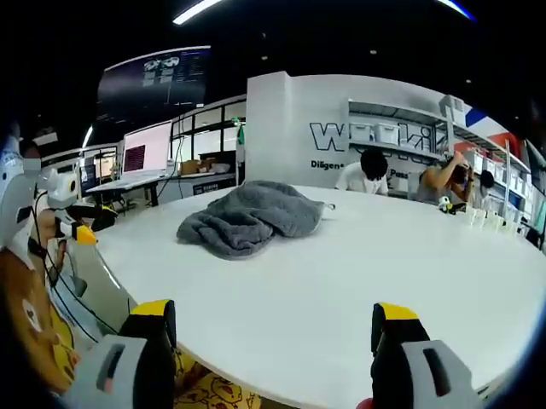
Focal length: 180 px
Depth estimate for the spot at pixel 397,180, please. No need to be exact. Answer: about 209 cm
please estimate depth for the spot at pixel 265,246
No need to be exact. Answer: about 35 cm
Answer this for the image: the spot at pixel 157,104 closer to the camera than the spot at pixel 190,325? Answer: no
closest to cam between the spot at pixel 255,273 and the spot at pixel 288,192? Answer: the spot at pixel 255,273
